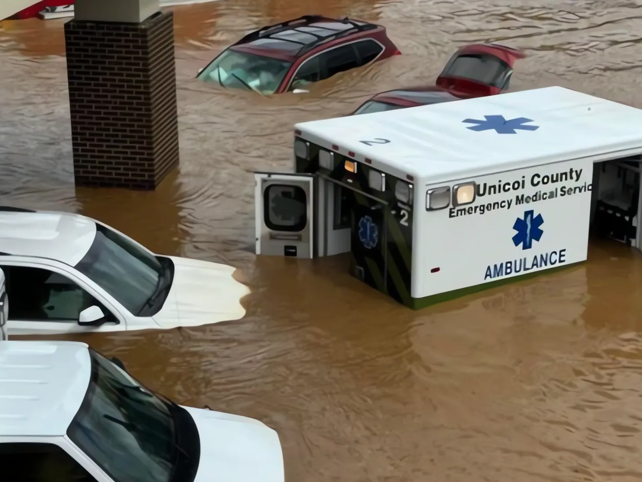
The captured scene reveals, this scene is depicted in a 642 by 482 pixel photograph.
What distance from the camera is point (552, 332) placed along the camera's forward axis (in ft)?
37.3

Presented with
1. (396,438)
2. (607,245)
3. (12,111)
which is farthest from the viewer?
(12,111)

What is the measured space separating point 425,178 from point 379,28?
1443 cm

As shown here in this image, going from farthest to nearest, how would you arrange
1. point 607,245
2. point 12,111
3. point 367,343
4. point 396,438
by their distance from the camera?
1. point 12,111
2. point 607,245
3. point 367,343
4. point 396,438

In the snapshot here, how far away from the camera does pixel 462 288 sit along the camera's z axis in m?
12.1

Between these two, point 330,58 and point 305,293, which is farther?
point 330,58

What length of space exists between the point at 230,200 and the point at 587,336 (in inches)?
260

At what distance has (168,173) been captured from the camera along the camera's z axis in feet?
56.6

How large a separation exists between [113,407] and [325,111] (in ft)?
50.5

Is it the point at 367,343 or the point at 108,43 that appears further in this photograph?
the point at 108,43

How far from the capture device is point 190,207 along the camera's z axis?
1564 cm

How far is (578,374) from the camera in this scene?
1040 centimetres

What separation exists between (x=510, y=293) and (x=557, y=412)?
2.80 metres

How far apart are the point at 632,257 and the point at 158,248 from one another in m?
6.28

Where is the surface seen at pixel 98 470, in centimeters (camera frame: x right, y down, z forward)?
(-120, 124, 560)

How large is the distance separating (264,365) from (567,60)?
18.2 meters

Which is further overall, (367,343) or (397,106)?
(397,106)

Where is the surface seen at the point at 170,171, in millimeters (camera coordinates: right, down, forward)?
(-2519, -1165, 17375)

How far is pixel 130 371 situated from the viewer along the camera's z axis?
33.6 ft

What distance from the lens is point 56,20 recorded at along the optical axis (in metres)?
30.3

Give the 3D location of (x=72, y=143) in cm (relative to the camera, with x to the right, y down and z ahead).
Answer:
(-410, -161, 1711)

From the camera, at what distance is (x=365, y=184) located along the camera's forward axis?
12054 millimetres

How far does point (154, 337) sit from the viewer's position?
34.9 ft
